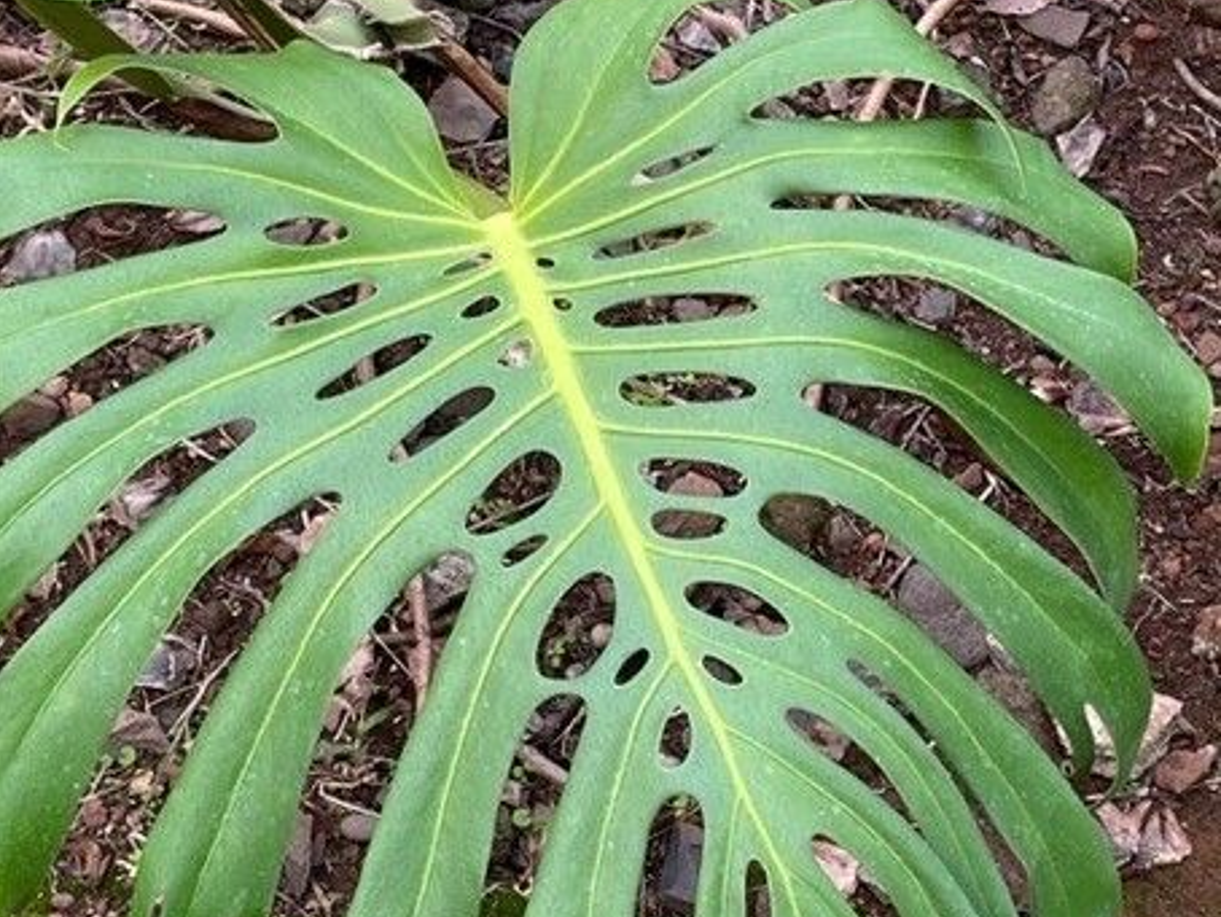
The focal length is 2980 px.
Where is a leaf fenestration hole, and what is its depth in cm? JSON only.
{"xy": [673, 310], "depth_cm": 156.3}
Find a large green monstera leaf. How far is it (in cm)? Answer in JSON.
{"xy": [595, 402], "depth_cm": 126.5}
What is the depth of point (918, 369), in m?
1.23
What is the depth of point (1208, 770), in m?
1.43
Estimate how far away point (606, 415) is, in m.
1.26
